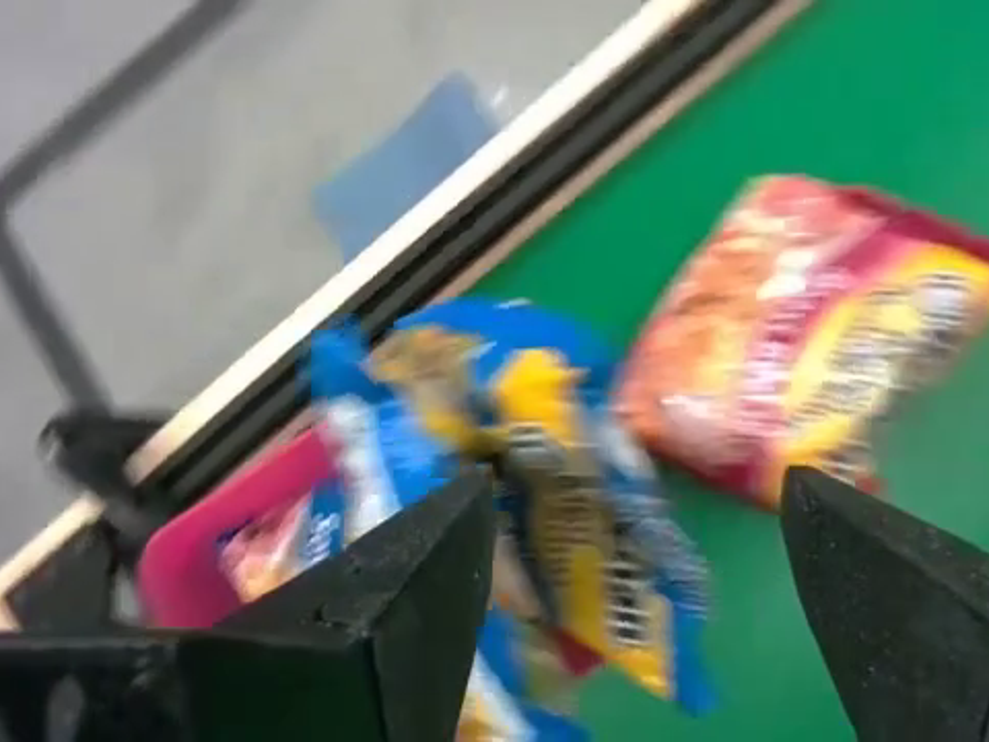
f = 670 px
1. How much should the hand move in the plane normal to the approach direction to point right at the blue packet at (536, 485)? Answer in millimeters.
23 left; 38 down
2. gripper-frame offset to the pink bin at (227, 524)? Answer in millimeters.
155 left; 94 down; 137 forward
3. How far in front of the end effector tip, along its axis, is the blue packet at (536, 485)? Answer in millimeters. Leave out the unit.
71
